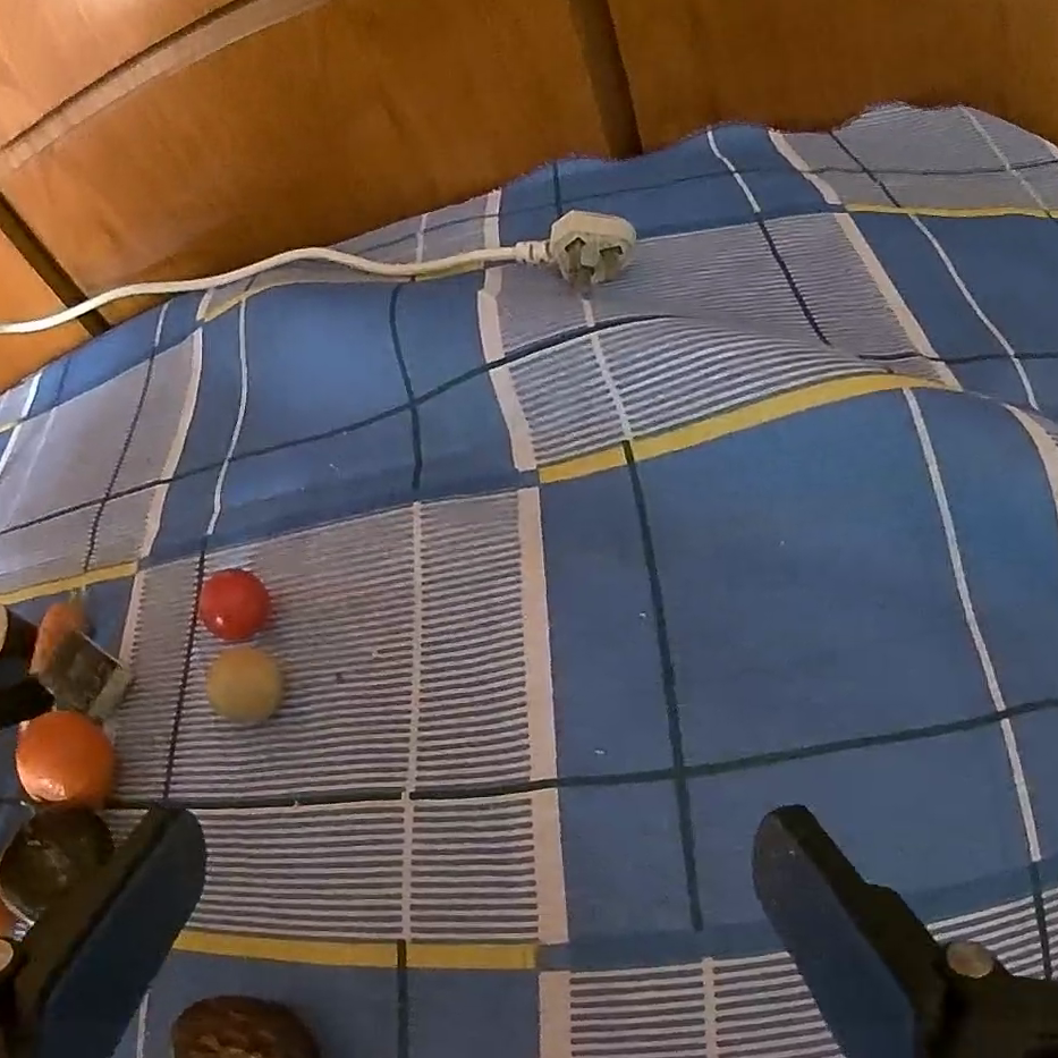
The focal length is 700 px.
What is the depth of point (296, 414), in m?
0.297
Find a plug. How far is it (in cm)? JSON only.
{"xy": [590, 246], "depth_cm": 26.5}
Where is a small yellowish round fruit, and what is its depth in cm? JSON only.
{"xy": [243, 676], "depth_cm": 21.3}
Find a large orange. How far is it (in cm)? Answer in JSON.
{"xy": [67, 753], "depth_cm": 20.8}
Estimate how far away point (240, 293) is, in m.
0.338
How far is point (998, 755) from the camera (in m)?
0.146
